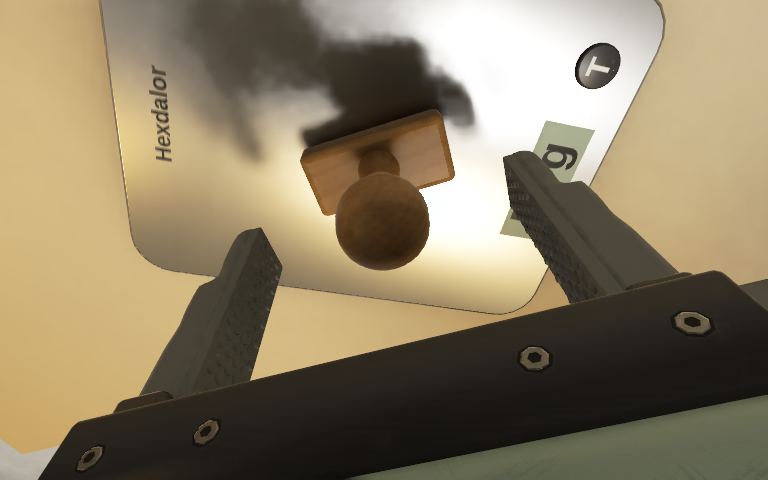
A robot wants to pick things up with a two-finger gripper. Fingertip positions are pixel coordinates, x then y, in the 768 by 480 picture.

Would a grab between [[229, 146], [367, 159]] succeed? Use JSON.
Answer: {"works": false, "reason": "finger_hits_object"}

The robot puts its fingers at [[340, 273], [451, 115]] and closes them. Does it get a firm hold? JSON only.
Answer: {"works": true}

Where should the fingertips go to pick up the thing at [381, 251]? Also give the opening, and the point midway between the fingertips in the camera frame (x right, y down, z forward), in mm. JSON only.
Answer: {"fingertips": [[309, 202], [454, 192]], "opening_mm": 52, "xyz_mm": [-1, -15, 149]}

